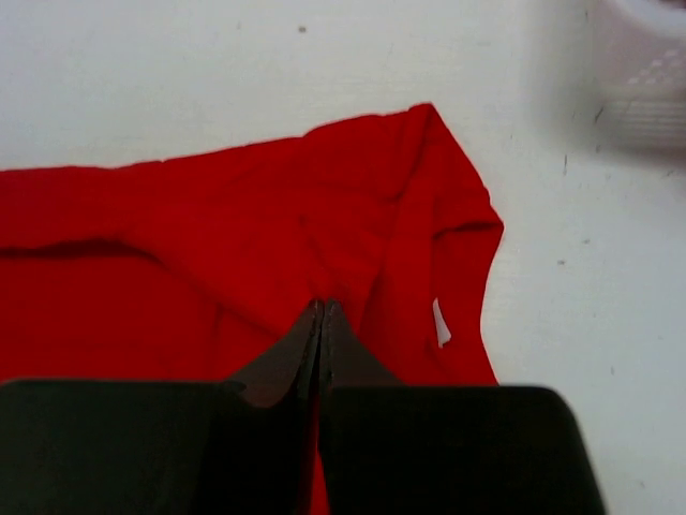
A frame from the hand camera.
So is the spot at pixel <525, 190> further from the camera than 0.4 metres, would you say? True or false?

false

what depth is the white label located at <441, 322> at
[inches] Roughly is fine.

11 inches

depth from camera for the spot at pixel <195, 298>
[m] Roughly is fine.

0.31 metres

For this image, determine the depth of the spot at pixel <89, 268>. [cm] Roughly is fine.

32 centimetres

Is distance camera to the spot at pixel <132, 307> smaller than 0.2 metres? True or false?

false

